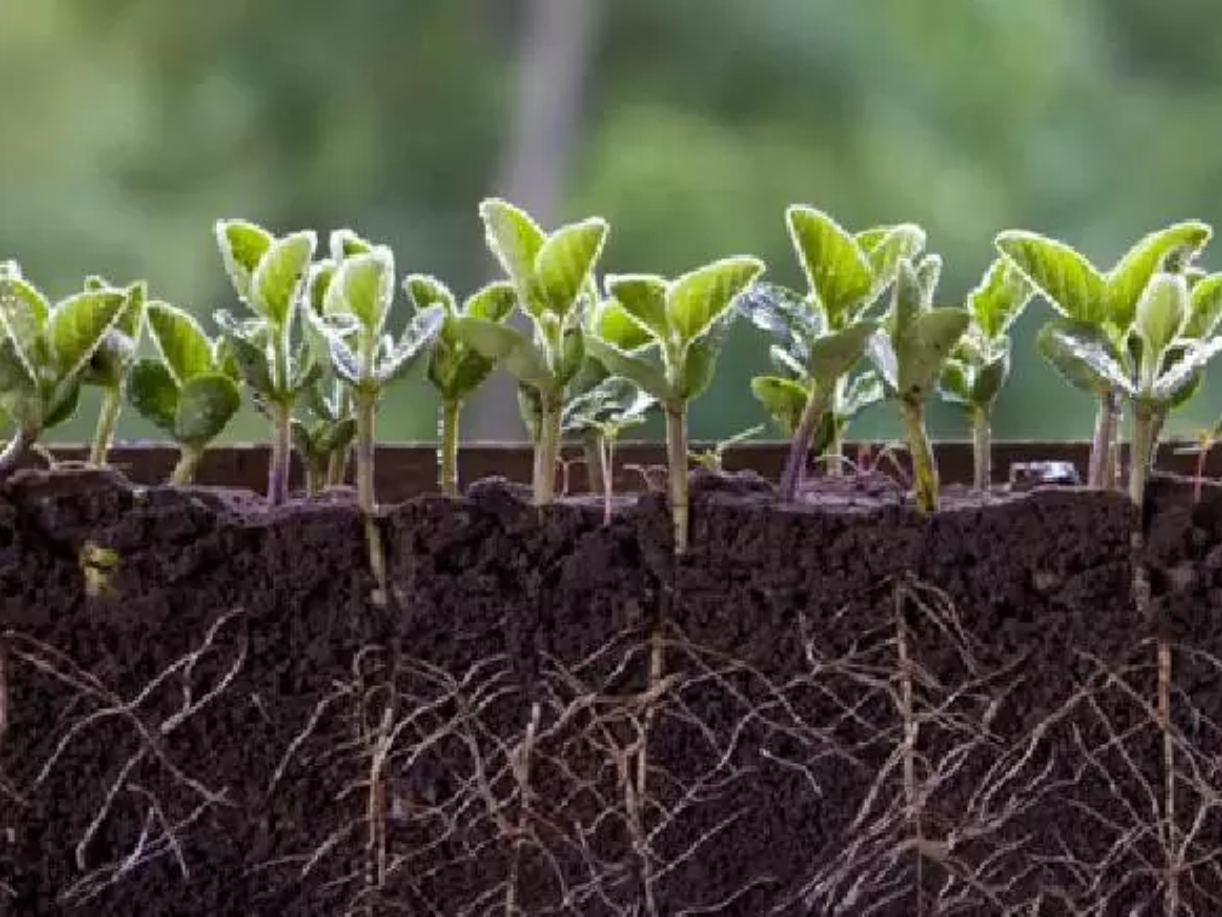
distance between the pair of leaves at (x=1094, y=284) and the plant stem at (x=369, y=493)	14 centimetres.
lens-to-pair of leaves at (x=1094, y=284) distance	57 centimetres.
